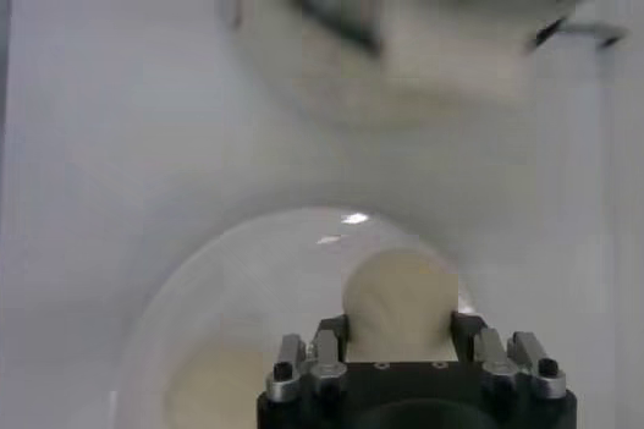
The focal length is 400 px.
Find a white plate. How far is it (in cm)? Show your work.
Pixel: (253, 291)
Opposite edges: (116, 400), (380, 218)
Span in the image = √((380 − 116)² + (400 − 218)²) = 321 px
Physical span ≈ 24.5 cm
Depth = focal length × physical span / span in the image = 400 × 24.5 / 321 = 30.5 cm
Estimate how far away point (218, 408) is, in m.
0.324
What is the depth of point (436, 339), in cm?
23.2
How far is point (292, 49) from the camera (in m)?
0.369
